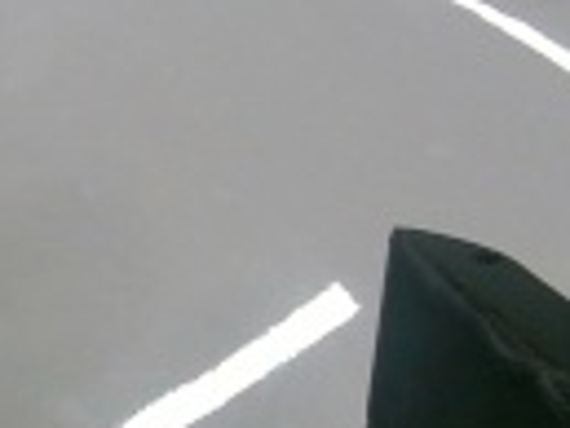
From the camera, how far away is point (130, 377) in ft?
0.500

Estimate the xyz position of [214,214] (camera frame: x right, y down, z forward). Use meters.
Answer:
(-0.013, 0.000, 0.179)

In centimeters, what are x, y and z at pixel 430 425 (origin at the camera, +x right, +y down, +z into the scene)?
(1.3, 2.0, 9.2)

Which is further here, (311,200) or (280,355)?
(311,200)

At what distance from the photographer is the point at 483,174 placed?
202 mm

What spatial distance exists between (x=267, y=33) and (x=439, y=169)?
4.7 centimetres

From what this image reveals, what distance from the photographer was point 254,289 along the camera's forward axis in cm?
17.1

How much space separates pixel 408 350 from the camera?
3.82 inches

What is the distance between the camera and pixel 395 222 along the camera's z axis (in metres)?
0.189

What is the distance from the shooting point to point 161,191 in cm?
17.9

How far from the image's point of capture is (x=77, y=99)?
0.616 feet

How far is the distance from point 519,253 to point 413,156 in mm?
28

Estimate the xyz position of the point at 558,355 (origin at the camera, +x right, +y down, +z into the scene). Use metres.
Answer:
(0.021, 0.011, 0.081)

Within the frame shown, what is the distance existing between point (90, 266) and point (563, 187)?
96mm

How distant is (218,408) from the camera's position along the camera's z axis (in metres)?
0.153

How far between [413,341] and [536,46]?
0.144 m

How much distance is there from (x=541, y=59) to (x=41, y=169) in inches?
4.41

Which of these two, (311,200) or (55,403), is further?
(311,200)

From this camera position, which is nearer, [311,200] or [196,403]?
[196,403]

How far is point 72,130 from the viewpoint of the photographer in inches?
7.20
